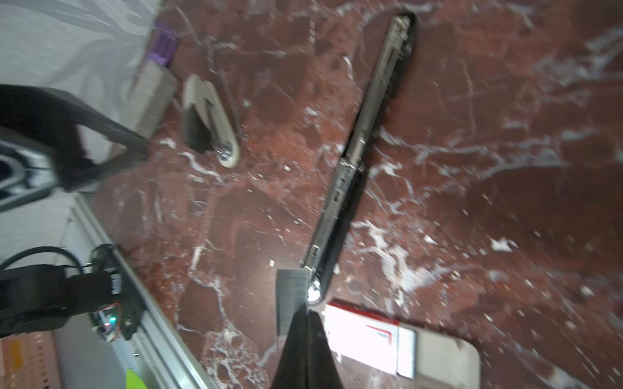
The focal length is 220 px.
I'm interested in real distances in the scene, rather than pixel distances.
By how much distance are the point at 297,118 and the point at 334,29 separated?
110mm

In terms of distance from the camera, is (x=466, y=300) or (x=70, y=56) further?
(x=70, y=56)

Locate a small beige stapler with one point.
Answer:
(210, 121)

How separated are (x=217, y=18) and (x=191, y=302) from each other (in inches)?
17.53

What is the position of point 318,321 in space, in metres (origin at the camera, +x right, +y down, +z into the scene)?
(0.006, 0.046, 0.085)

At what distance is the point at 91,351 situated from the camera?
44.6 centimetres

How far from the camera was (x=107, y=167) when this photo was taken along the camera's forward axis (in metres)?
0.150

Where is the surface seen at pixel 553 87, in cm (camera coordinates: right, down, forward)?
(19.6, -8.0, 17.2)

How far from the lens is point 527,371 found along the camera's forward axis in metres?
0.161

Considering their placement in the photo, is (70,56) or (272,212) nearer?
(272,212)

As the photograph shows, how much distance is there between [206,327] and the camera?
31.3 centimetres

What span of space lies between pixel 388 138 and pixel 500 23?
4.97 inches

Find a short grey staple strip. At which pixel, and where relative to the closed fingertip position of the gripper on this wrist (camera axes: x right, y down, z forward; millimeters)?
[291, 296], offset (-4, -14, -8)

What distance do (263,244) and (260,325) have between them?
0.300ft

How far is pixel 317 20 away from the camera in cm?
28.4

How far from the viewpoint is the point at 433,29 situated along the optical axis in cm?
21.8

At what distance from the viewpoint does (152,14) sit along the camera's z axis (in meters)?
0.550

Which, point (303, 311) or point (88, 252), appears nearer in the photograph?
point (303, 311)

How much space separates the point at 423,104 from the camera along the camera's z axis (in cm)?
21.5
